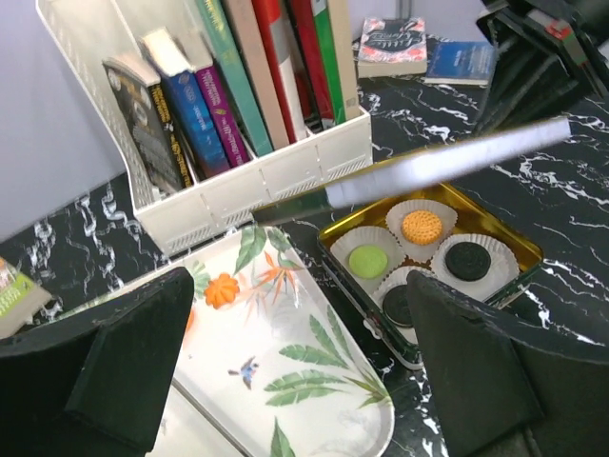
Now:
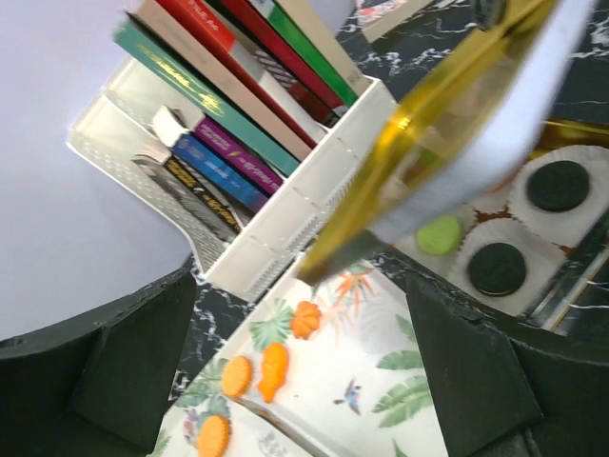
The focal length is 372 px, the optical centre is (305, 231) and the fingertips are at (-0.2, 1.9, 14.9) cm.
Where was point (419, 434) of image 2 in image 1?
[300, 419]
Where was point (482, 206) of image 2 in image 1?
[411, 253]
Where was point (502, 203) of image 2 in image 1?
[427, 257]
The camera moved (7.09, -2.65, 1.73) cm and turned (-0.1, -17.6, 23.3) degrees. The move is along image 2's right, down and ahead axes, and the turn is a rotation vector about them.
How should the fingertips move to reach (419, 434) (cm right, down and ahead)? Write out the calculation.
In image 1: (300, 419)
Lens distortion: small
Without the rotation = (300, 419) rotated by (0.1, 17.6, -23.3) degrees = (497, 394)
Shift in x = 497 - 419 = 78 px
Pixels from centre = 497 - 305 = 192 px
Depth = (focal length * move right - pixels from centre * move ahead) / shift = (372 * 7.09 - 192 * 1.73) / 78 = (2637.48 - 332.16) / 78 = 2305.32 / 78 = 29.6 cm
Right of the camera ≈ 9.1 cm
Down from the camera ≈ 16.3 cm
Offset = (right, down, depth) - fingertips = (9.1, 16.3, 29.6) - (-0.2, 1.9, 14.9) = (9.3, 14.4, 14.7) cm
Between the fingers? no
